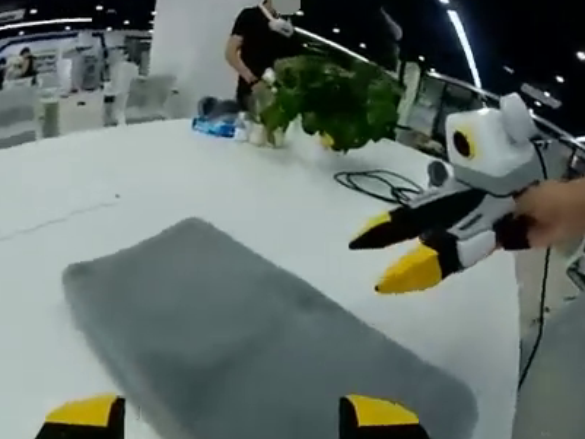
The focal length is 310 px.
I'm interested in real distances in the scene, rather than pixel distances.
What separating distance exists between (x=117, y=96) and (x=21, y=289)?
2739mm

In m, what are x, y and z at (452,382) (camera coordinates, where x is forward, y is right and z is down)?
(0.230, 0.156, 0.142)

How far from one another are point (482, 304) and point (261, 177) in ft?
1.504

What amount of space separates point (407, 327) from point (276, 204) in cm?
28.6

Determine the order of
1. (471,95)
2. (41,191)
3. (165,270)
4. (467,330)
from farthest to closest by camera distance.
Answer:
1. (471,95)
2. (41,191)
3. (467,330)
4. (165,270)

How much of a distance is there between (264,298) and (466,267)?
0.571ft

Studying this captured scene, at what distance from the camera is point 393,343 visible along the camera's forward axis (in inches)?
10.35

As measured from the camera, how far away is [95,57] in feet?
8.399

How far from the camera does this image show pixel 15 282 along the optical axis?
21.6cm

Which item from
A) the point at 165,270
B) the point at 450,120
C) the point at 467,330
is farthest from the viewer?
the point at 467,330

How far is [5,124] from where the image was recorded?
1.538 metres

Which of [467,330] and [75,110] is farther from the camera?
[75,110]

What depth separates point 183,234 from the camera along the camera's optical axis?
321 mm

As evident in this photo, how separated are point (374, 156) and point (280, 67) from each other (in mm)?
488

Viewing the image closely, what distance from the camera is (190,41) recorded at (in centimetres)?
285.2

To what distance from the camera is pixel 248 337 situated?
228 millimetres

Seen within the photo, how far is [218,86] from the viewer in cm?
300.0

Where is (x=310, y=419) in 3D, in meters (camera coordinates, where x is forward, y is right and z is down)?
(0.176, 0.016, 0.132)

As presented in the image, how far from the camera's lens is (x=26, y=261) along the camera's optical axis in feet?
0.808

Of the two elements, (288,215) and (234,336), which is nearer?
(234,336)

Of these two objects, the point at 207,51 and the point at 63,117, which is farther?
the point at 207,51

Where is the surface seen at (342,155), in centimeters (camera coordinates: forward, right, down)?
(97.8, 16.2, -20.8)

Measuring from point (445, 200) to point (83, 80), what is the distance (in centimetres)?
353.8
